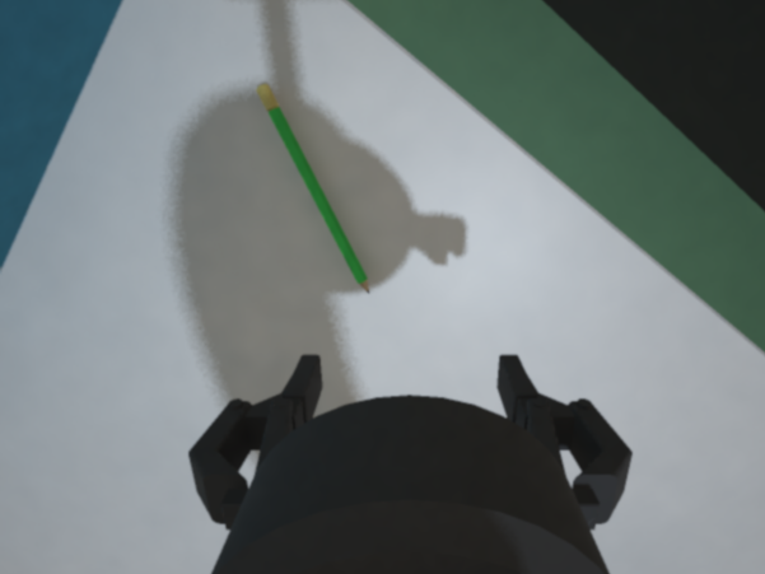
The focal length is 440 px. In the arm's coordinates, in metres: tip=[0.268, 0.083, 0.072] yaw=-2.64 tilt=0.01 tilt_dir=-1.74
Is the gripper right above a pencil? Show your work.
Pencil: at (312, 183)
Spot straight below the gripper: (408, 285)
Gap right in the picture ~ -0.054 m
Gap up in the picture ~ 0.065 m
Picture right, in the arm's axes = (cos(yaw), sin(yaw)) = (cos(-2.64), sin(-2.64)) = (-0.877, -0.481)
Picture up, in the arm's axes = (-sin(yaw), cos(yaw)) = (0.481, -0.877)
Move = gap right * picture right + gap up * picture up = -0.054 * (-0.877, -0.481) + 0.065 * (0.481, -0.877) = (0.079, -0.031) m
Goal = tip + move = (0.268, 0.083) + (0.079, -0.031) = (0.347, 0.052) m
Length of the move = sqrt(0.079**2 + (-0.031)**2) = 0.085 m
Lined up (within 0.02 m)? 0.085 >= 0.02, so no
